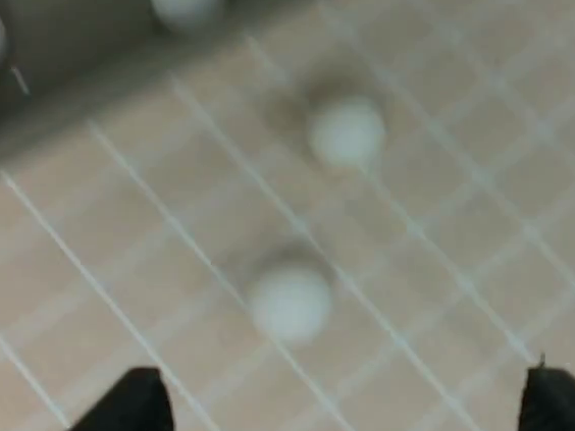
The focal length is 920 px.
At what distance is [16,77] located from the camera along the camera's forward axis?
43.6 centimetres

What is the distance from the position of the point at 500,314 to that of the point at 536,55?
144mm

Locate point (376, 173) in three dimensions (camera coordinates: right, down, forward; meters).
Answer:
(0.044, -0.021, 0.454)

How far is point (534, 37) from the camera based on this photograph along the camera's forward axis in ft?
1.61

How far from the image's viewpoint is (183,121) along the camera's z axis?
44.5 cm

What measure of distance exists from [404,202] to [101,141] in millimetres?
148

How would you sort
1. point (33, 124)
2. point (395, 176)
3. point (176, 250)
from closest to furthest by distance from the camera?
point (33, 124), point (176, 250), point (395, 176)

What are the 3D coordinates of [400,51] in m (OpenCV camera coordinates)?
(0.059, -0.085, 0.475)

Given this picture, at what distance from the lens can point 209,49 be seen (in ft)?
1.18

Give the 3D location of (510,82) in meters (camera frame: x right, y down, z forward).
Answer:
(0.118, -0.071, 0.480)

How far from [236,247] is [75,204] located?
75 millimetres

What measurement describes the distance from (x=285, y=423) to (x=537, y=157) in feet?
0.62

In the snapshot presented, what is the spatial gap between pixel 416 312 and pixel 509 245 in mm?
61

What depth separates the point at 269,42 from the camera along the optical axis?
46.4cm

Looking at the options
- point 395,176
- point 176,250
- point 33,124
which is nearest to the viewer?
point 33,124

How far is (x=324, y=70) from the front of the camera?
46.5 centimetres

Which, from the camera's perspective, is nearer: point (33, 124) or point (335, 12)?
point (33, 124)

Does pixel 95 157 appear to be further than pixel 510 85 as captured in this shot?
No

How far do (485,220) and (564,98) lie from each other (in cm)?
8.5

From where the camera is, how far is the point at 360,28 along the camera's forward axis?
0.47m

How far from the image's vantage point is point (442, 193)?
457 mm

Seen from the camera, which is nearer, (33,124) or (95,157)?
(33,124)

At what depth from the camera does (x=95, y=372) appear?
407 mm
